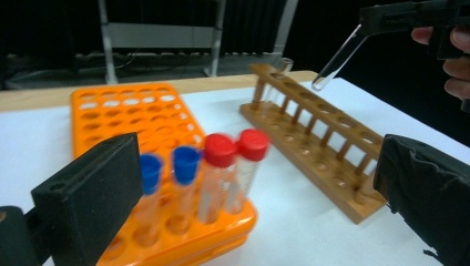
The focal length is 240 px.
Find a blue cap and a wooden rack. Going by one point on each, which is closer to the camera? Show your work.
Blue cap: at (186, 155), depth ≈ 13.4 cm
Wooden rack: at (334, 152), depth ≈ 34.0 cm
Comparison: 13.4 < 34.0
Answer: blue cap
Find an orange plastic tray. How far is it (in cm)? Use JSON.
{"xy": [144, 109], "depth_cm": 28.4}
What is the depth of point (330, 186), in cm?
28.2
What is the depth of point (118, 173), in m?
0.07
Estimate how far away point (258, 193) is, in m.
0.27
